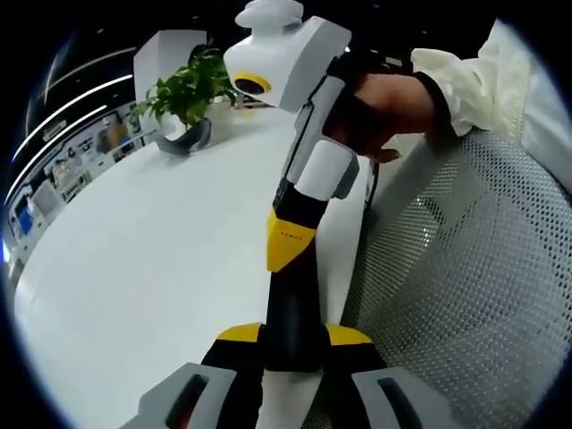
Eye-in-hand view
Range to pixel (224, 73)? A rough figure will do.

Measured from the camera, pixel (224, 73) is 396 mm away.

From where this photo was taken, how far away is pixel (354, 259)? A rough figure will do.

The z-distance from the camera to pixel (354, 259) is 172 mm.

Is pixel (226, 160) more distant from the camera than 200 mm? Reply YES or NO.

YES

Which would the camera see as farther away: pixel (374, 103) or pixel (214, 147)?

Of pixel (374, 103) and pixel (214, 147), the more distant from the viewpoint is pixel (214, 147).

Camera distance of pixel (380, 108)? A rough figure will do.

From the lens, pixel (380, 108) is about 85 mm away.

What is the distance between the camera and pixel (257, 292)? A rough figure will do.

The camera sees pixel (257, 292) at a depth of 147 mm.

